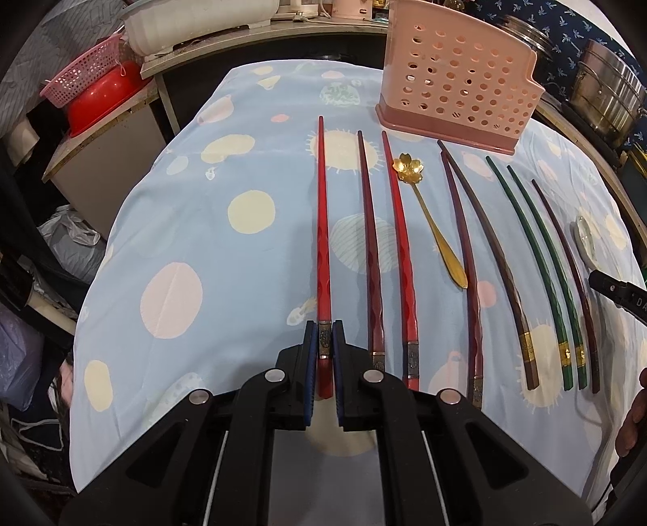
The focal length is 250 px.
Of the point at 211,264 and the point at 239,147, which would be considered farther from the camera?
the point at 239,147

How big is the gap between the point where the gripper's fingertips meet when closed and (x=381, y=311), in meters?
0.033

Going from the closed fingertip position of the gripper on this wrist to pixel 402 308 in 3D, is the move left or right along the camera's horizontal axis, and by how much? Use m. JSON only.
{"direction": "right", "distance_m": 0.045}

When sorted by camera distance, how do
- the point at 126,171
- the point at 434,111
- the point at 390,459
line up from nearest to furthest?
the point at 390,459 → the point at 434,111 → the point at 126,171

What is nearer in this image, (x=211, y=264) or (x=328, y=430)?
(x=328, y=430)

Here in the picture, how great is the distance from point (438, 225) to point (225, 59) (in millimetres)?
578

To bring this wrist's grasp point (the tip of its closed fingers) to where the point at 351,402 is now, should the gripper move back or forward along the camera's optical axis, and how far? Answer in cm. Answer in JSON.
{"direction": "back", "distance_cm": 6.2}

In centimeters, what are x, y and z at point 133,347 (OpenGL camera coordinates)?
(-11.4, -5.1, -11.0)

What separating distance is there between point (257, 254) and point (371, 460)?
13.2 cm

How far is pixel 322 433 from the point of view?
0.100 metres

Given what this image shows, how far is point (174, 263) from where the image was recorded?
5.49 inches

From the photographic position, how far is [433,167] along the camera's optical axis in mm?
196

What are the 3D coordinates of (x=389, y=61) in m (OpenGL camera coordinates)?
(0.063, 0.195, -0.177)

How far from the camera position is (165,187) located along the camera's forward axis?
17.4cm

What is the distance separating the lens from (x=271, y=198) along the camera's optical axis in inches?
6.64

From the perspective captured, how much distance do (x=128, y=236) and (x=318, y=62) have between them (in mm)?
374

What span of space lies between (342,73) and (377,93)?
6.6 centimetres

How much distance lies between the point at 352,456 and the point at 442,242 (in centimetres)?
14.2

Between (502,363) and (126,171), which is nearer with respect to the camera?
(502,363)

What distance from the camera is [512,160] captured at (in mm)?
217

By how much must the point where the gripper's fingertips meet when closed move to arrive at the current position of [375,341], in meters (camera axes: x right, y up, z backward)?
(0.027, -0.006, 0.006)

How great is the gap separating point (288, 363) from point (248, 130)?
222 mm

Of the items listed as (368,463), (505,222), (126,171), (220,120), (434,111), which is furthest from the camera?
(126,171)

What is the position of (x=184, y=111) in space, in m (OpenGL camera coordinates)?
(-0.332, 0.360, -0.440)

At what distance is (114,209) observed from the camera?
1.591 feet

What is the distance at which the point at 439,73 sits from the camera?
16.3 centimetres

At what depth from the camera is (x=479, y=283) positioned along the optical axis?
14.2 cm
